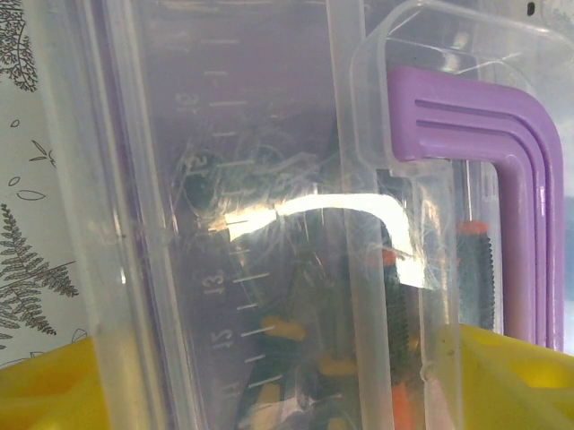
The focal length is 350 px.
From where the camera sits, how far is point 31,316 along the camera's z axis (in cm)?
15.4

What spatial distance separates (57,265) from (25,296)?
18 mm

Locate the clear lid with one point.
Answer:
[224, 179]

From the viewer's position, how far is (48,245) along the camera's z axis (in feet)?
0.51

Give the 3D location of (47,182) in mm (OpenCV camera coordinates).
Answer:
(-107, -15, 153)

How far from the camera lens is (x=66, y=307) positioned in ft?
0.52

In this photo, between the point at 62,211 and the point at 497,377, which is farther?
the point at 62,211

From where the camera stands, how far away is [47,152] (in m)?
0.15

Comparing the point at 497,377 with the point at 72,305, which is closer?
the point at 497,377

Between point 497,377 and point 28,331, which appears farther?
point 28,331

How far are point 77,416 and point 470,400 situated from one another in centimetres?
8.2

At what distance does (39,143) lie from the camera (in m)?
0.15

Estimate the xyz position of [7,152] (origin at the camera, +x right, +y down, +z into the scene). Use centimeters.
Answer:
(-11.9, -2.7, 14.6)

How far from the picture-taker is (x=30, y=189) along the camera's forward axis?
15.0 centimetres

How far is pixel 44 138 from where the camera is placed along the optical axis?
15.1cm

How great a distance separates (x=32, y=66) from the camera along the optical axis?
0.15 meters

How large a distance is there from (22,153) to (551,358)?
0.19 m
